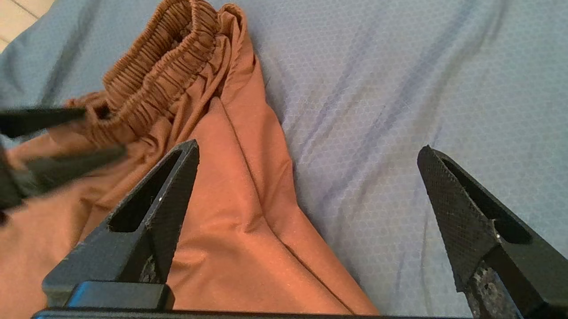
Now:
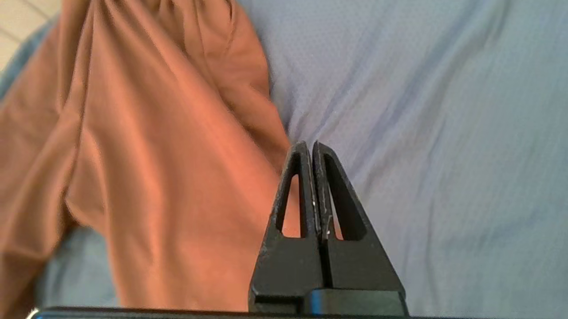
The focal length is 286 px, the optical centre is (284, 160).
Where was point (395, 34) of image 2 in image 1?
[389, 35]
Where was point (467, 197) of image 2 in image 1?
hidden
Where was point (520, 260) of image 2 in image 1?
hidden
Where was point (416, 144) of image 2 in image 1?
[410, 151]
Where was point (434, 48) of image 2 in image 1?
[429, 50]
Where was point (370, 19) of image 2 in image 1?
[363, 19]
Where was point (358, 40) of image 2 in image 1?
[351, 41]
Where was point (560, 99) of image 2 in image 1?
[558, 103]
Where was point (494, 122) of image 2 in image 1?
[491, 127]
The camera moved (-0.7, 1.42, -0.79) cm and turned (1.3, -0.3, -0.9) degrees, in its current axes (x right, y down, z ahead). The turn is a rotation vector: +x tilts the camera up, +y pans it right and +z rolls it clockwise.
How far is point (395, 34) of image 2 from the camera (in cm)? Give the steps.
Match in image 1: (389, 35)
Lens distortion: small
With the camera's turn undone = (389, 35) rotated by (-1.3, 0.3, 0.9) degrees = (392, 44)
Shift in y = 44 - 34 = 10 px
Pixels from centre = 44 - 160 = -116 px
Depth = (focal length × move down - pixels from centre × move ahead) / shift = (286 × 1.42 - (-116) × (-0.79)) / 10 = (406.12 - 91.64) / 10 = 314.48 / 10 = 31.4 cm
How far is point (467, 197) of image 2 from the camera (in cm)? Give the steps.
Match in image 1: hidden, so can't triangulate
Depth ≈ 24.7 cm
